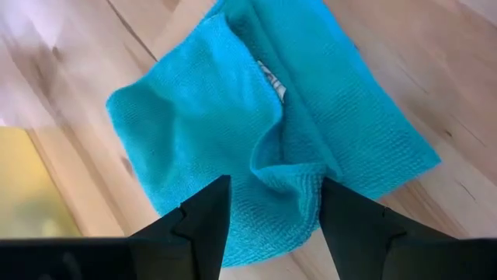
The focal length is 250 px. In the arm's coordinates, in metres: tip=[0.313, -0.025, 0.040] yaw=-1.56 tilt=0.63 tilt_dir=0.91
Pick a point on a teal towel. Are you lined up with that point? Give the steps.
Teal towel: pixel (311, 133)
Going straight down, the gripper lands at: (275, 185)
Error right in the picture ~ 0.008 m
Error up in the picture ~ 0.024 m
Picture right, in the arm's axes = (cos(yaw), sin(yaw)) = (cos(-1.56), sin(-1.56)) = (0.011, -1.000)
Picture up, in the arm's axes = (-sin(yaw), cos(yaw)) = (1.000, 0.011)
Move = error right * picture right + error up * picture up = 0.008 * (0.011, -1.000) + 0.024 * (1.000, 0.011) = (0.024, -0.008) m
New position = tip + move = (0.313, -0.025) + (0.024, -0.008) = (0.337, -0.033) m
Distance to move = sqrt(0.024**2 + (-0.008)**2) = 0.025 m
Lined up (within 0.02 m)? 0.025 >= 0.02, so no
